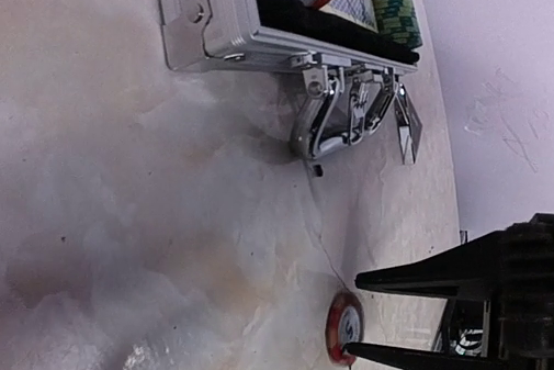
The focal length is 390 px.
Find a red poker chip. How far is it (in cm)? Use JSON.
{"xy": [345, 320], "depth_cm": 20.2}
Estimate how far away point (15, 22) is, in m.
0.062
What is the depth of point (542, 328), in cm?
8.2
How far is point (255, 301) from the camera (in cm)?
13.8
